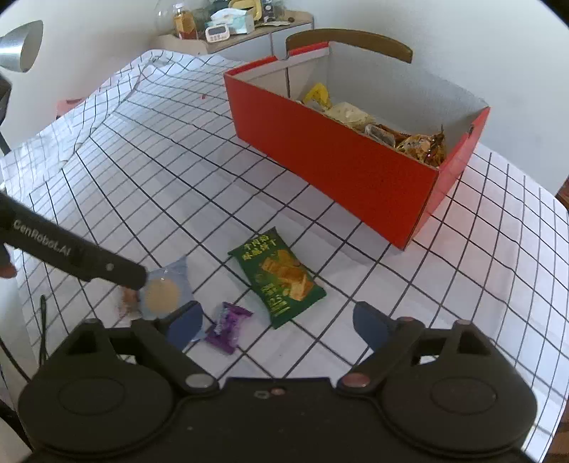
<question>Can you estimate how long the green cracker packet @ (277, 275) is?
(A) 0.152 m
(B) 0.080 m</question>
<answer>B</answer>
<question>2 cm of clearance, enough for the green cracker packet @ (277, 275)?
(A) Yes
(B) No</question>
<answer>B</answer>
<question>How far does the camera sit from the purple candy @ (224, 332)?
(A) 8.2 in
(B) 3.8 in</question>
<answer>A</answer>
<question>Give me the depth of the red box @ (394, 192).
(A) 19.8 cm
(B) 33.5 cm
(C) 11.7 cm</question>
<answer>A</answer>
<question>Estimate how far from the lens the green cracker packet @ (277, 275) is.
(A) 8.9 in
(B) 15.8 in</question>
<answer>A</answer>
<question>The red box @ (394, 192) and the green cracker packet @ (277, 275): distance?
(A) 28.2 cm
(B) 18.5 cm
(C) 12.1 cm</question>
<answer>C</answer>
